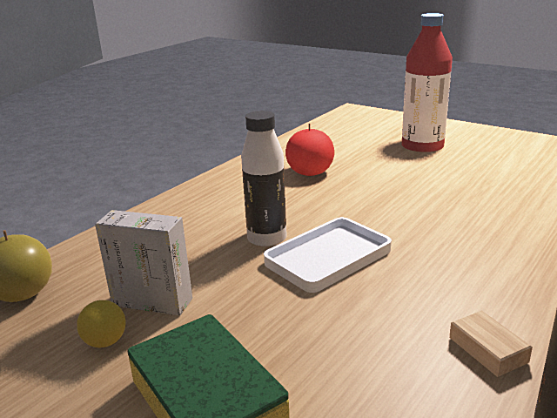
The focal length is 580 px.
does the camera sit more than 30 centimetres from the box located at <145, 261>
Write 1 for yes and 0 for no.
1
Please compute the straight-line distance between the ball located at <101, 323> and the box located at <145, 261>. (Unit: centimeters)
6.7 centimetres
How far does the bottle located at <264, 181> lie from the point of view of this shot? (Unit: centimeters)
60.1 centimetres
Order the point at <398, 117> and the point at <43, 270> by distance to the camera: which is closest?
The point at <43, 270>
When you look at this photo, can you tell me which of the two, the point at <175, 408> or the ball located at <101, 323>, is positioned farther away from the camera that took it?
The ball located at <101, 323>
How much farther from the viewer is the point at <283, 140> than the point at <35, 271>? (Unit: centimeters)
40.1 centimetres
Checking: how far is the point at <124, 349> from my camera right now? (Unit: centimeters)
48.9 centimetres
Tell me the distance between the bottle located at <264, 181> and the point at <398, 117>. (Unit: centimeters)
50.0 centimetres
